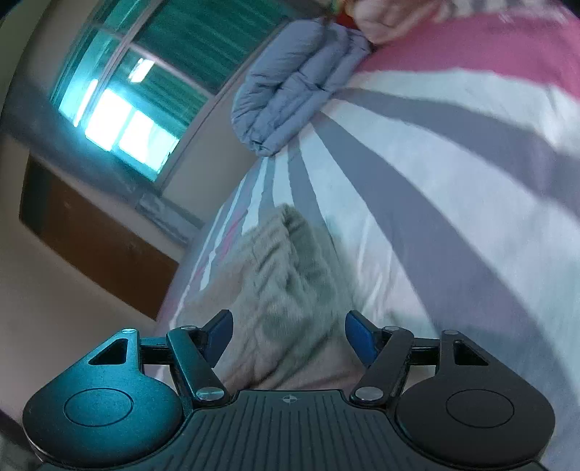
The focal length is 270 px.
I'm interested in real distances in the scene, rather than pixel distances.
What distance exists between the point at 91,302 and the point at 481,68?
2.937 meters

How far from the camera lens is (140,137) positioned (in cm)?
161.4

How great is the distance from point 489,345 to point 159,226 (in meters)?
1.970

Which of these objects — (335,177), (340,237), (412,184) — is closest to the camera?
(412,184)

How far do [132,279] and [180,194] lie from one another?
3.212 feet

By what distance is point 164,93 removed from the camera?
57.85 inches

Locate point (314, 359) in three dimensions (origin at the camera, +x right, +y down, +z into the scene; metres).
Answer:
(0.014, 0.074, 0.174)

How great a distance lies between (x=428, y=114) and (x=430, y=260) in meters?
0.208

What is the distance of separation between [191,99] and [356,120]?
1526 millimetres

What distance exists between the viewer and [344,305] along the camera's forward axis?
0.199m

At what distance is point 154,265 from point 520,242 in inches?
92.20

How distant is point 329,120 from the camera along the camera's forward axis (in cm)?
58.9

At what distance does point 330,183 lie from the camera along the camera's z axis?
393 millimetres

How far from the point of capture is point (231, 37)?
1.318 metres

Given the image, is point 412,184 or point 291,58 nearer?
point 412,184

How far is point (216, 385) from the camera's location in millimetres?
60

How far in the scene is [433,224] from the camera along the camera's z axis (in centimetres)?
19.5

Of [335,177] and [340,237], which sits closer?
[340,237]

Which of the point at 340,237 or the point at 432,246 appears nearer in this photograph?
the point at 432,246

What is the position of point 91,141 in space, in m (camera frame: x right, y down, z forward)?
(-1.522, -0.815, 1.496)

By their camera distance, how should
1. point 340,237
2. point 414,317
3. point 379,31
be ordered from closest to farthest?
point 414,317 → point 340,237 → point 379,31

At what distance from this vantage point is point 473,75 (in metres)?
0.232

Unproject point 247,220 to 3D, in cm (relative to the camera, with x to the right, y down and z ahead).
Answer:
(-12.1, -7.4, 68.5)
